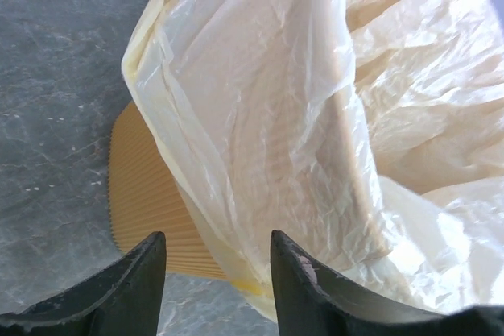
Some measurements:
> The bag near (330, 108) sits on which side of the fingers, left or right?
right
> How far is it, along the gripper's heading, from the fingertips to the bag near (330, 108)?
2 centimetres
